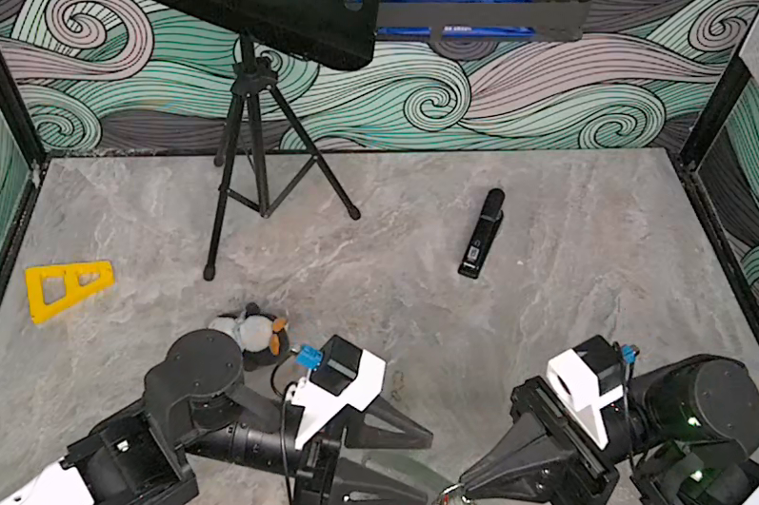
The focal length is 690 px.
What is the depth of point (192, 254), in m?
1.096
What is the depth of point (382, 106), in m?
1.204
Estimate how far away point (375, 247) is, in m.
1.110
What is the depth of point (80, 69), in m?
1.158
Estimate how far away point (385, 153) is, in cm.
126.1
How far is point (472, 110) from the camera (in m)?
1.212
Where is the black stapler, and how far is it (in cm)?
(492, 210), 108.6 cm
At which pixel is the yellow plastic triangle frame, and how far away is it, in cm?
(56, 289), 103.7 cm
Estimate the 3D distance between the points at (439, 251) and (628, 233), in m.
0.310
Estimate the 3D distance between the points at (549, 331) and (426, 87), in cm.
44.7
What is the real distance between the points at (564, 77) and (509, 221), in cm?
25.7
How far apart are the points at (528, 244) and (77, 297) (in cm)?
70.2
